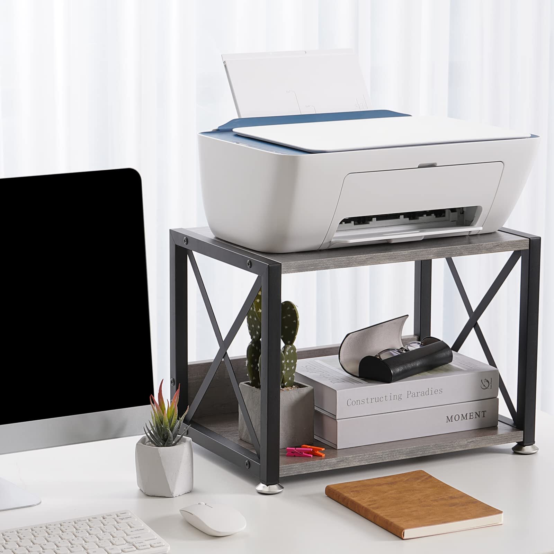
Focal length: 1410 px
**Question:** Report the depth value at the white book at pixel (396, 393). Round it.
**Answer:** 6 ft

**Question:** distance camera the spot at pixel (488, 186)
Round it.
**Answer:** 6 ft

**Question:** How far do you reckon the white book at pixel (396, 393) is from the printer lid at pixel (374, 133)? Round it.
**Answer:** 1 ft

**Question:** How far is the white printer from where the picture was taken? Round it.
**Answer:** 6 ft

